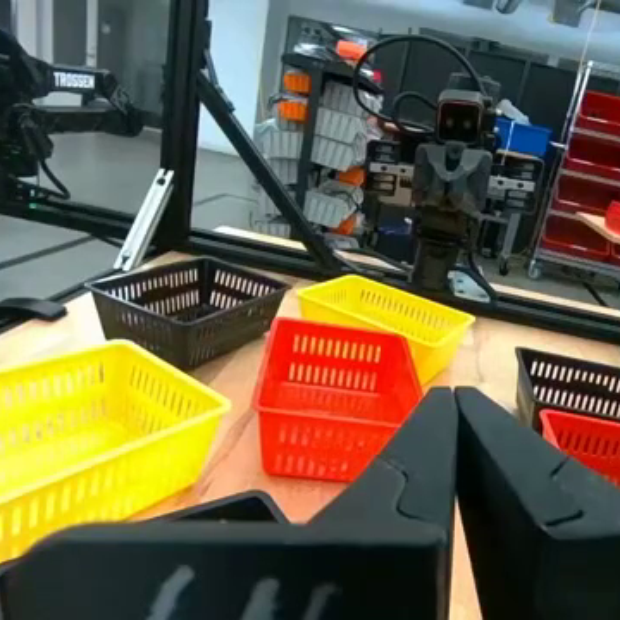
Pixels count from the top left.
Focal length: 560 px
In the tool frame, the yellow basket seen at 24,450 is offset from the fingertips by 23 centimetres to the left, 13 centimetres down and 18 centimetres forward.
The black basket seen at 564,384 lies to the gripper's right.
From the viewpoint of this photo, the red basket seen at 338,388 is 48 centimetres away.
To grasp the red basket seen at 338,388, the jaws have to slide left.
The forward offset of the black basket seen at 564,384 from the gripper's fingertips along the tool axis is 37 centimetres.
